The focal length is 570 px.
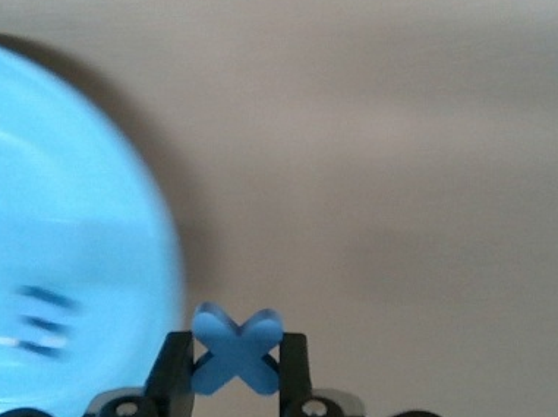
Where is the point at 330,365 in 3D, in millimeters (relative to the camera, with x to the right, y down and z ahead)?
(24, 73, 270)

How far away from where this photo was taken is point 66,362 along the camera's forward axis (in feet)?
0.878

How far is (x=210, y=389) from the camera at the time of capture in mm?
154

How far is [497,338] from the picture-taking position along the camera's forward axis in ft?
0.861

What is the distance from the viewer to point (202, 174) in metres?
0.241

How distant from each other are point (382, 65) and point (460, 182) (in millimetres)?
60

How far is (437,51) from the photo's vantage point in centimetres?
22.2

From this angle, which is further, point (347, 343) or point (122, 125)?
point (347, 343)

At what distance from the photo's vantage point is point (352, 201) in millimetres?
243

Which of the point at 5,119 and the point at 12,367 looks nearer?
the point at 5,119

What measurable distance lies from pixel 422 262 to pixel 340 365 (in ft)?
0.205

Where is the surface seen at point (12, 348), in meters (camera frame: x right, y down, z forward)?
(-0.125, 0.066, 0.267)

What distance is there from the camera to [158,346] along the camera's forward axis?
9.44 inches

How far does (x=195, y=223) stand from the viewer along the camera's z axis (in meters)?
0.248

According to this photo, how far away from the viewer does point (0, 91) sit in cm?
22.4

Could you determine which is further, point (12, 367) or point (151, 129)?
point (12, 367)

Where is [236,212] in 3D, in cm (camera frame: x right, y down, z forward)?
(-1.8, 0.2, 24.6)

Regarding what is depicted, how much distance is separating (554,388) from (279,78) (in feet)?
0.630

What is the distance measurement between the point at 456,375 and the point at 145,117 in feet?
0.600

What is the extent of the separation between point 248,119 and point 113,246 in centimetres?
8.1

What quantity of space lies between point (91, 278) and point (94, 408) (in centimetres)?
13.4
